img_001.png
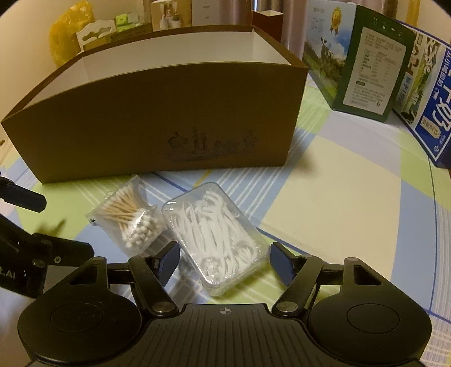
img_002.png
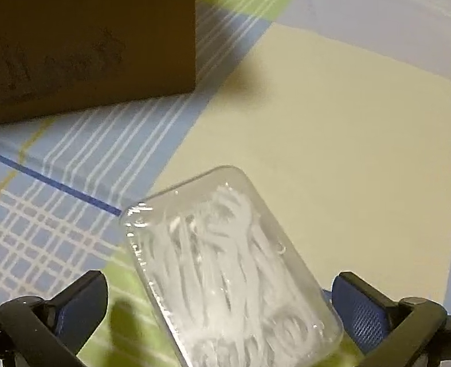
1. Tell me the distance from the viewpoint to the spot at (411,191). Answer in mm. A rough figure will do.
208 mm
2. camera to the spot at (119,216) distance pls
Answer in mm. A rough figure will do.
197 mm
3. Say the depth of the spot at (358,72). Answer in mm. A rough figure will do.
259 mm
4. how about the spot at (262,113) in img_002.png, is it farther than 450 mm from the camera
No
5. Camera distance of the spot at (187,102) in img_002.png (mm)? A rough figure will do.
239 mm
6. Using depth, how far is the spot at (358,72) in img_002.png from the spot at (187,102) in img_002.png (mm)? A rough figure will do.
111 mm
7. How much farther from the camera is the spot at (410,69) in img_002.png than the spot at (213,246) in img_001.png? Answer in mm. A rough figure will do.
109 mm
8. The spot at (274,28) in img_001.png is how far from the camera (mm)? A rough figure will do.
326 mm
